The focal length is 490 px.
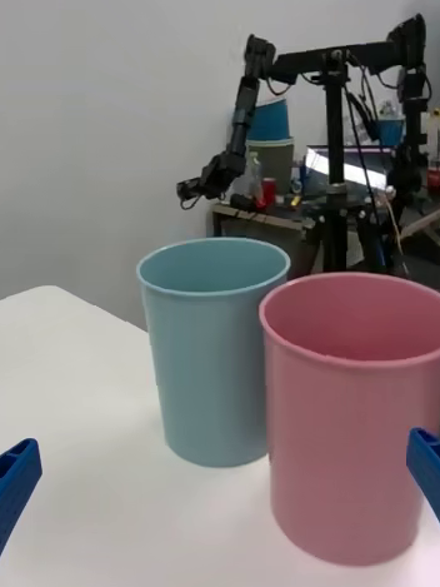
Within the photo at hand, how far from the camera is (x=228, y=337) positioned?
1.570 feet

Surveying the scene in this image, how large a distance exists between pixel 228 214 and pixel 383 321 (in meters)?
1.605

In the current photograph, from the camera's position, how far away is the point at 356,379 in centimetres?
33.9

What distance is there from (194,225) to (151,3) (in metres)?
0.803

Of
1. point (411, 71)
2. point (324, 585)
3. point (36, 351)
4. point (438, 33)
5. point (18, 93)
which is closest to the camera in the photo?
point (324, 585)

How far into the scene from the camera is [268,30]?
81.92 inches

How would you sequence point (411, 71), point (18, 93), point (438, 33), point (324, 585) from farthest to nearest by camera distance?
point (438, 33) → point (18, 93) → point (411, 71) → point (324, 585)

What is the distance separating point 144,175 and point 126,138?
0.148 meters

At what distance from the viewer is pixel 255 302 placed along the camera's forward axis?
1.547 ft

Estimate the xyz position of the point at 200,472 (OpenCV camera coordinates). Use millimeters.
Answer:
(-22, 202, 546)

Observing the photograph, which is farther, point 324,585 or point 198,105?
point 198,105

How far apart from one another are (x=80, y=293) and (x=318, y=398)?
4.845ft

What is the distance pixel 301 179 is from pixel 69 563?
193.8cm

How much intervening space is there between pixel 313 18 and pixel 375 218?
171.0 centimetres

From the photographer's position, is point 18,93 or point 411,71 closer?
point 411,71

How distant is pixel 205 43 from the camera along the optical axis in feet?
6.110

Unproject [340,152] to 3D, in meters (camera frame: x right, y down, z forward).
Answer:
(0.239, -0.280, 0.979)

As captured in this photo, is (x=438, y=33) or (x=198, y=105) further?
(x=438, y=33)

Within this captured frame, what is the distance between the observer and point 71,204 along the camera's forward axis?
1.622m

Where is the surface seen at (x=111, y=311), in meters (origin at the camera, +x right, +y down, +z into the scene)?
(-0.405, 0.067, 1.841)

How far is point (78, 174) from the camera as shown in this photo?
1612mm

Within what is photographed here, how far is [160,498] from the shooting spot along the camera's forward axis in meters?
0.515

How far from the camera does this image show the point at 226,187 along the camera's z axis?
3.337 feet
